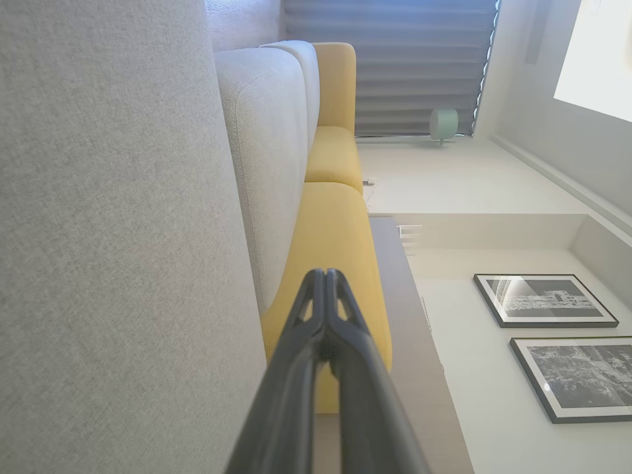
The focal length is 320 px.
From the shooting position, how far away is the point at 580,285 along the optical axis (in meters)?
1.807

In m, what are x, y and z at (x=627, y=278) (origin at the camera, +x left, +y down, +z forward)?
(-1.761, 0.231, 1.714)

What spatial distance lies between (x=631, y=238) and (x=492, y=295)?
931 millimetres

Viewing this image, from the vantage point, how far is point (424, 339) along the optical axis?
47.10 inches

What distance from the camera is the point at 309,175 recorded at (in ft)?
6.032

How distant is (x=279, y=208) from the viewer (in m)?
0.800

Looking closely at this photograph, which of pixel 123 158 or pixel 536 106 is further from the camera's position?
pixel 536 106

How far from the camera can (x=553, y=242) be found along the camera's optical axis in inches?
85.55

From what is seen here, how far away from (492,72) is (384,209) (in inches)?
96.01

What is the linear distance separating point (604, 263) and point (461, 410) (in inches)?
57.28

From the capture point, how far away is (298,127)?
3.914 feet

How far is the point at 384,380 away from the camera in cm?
6.6

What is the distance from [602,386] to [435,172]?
6.329 feet

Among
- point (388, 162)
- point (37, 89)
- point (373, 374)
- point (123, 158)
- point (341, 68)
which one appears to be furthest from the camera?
point (388, 162)

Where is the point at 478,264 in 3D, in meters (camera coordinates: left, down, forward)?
(-1.067, 0.183, 2.071)

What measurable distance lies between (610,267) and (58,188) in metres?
2.527

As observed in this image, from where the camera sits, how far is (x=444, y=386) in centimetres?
101.9

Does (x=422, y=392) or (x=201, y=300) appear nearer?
(x=201, y=300)

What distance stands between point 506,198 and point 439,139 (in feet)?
4.051

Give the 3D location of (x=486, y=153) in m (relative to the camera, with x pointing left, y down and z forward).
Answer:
(-1.718, -0.840, 3.214)

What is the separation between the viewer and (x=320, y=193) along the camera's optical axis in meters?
1.624

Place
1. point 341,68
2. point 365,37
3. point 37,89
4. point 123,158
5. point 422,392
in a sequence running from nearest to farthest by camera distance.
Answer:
point 37,89
point 123,158
point 422,392
point 341,68
point 365,37

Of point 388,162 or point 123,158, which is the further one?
point 388,162
